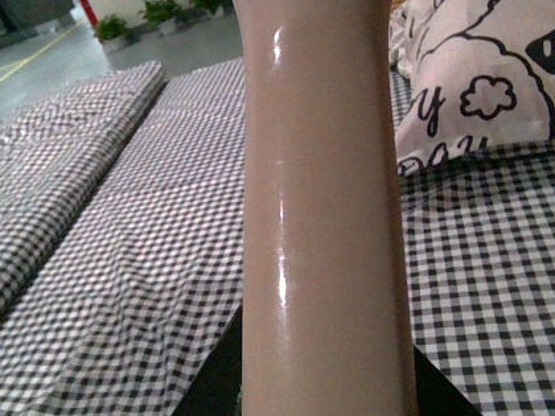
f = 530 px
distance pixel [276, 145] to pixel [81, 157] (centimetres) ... 122
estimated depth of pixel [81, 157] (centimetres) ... 121
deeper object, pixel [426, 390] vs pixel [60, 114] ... pixel [60, 114]
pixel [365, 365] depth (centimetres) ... 7
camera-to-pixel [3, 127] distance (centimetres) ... 156
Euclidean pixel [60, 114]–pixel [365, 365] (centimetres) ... 158
